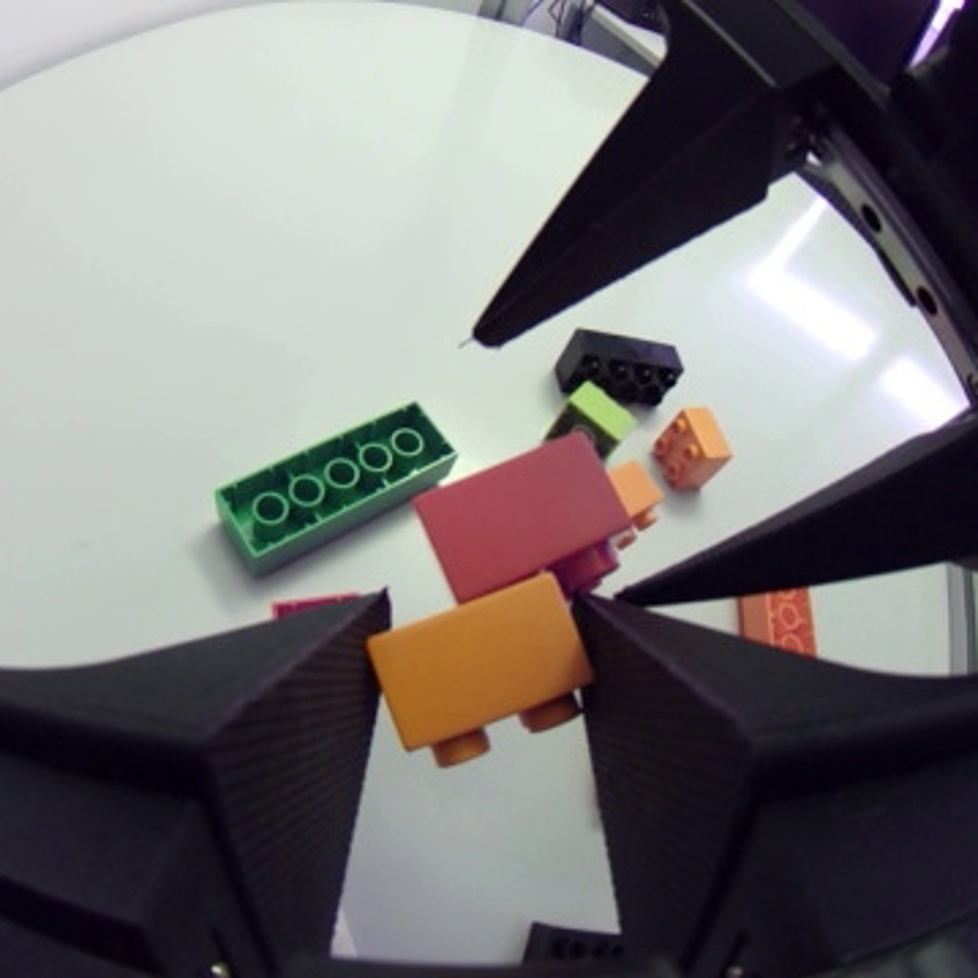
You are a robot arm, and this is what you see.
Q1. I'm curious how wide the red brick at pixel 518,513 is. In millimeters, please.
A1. It's about 18 millimeters across.

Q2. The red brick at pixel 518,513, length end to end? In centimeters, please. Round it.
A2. 3 centimeters or so.

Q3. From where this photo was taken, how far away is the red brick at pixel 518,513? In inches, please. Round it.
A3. About 4 inches.

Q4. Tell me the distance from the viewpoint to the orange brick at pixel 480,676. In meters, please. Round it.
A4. It's roughly 0.09 meters from the lens.

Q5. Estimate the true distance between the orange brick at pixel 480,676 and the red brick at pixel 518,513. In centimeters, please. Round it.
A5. They're about 3 centimeters apart.

